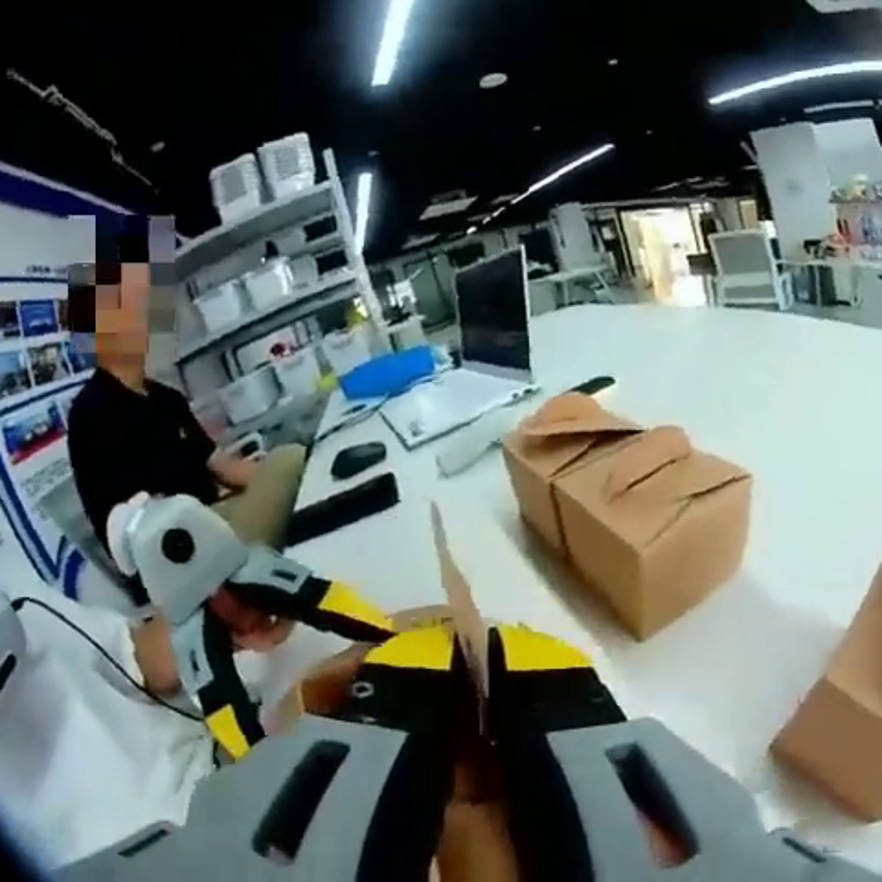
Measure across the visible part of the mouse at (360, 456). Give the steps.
Physical size ~ 9.7 cm
Opposite edges: (331, 471), (384, 444)
Size in pixels = sqrt((384 - 331)**2 + (471 - 444)**2) = 59 px
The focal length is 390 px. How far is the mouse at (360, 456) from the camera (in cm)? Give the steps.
Depth = focal length * physical size / size in pixels = 390 * 9.7 / 59 = 64.1 cm
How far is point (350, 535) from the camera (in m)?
0.431
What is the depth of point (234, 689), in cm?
14.5
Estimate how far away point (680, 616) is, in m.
0.207
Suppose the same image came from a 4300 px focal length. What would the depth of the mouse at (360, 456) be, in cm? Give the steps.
Depth = focal length * physical size / size in pixels = 4300 * 9.7 / 59 = 706.9 cm
